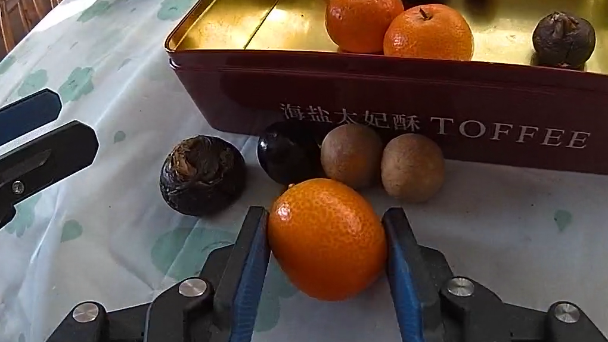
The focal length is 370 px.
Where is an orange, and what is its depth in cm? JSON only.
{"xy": [326, 234], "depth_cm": 10.0}
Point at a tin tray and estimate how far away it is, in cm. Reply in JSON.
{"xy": [253, 53], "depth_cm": 13.2}
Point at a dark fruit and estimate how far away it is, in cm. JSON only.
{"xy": [203, 172], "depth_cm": 13.9}
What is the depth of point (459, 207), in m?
0.13
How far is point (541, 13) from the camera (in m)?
0.19
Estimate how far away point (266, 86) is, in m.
0.14
